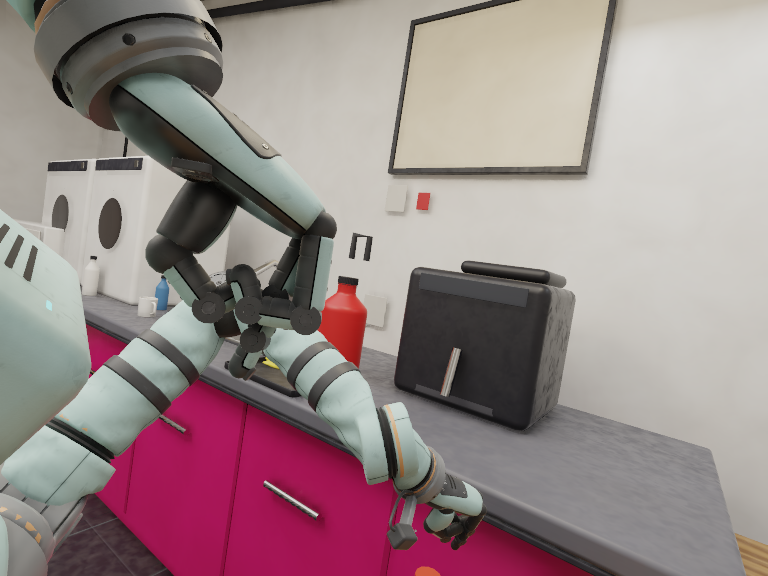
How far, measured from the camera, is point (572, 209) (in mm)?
1977

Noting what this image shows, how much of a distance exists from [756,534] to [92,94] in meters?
2.272

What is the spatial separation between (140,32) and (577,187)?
2.115 m

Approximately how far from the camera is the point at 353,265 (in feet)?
8.903

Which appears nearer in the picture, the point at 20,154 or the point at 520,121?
the point at 520,121

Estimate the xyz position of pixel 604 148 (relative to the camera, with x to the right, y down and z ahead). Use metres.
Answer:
(1.007, -0.637, 1.912)

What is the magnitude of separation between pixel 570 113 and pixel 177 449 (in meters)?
2.280

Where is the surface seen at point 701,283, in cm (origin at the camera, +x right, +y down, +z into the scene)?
(127.8, -1.8, 168.6)

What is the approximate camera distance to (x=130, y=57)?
0.143 metres

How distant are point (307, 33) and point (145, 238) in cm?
190.4

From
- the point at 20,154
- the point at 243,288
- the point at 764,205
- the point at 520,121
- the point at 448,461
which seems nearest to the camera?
the point at 243,288

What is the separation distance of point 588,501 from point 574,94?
5.839 ft

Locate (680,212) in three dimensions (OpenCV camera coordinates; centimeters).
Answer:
(123.0, -31.3, 173.8)

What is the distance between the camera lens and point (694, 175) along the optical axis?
1.717 metres

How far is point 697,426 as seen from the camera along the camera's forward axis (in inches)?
65.77

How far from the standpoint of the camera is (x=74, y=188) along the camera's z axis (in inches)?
113.99

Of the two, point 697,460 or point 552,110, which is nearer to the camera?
point 697,460

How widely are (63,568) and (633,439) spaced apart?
2.181 meters

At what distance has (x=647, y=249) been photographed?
5.897 feet

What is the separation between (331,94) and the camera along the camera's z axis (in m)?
2.902

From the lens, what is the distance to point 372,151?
2.672 metres

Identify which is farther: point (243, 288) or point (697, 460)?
point (697, 460)

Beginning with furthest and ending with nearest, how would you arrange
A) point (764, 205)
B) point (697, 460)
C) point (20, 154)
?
point (20, 154), point (764, 205), point (697, 460)
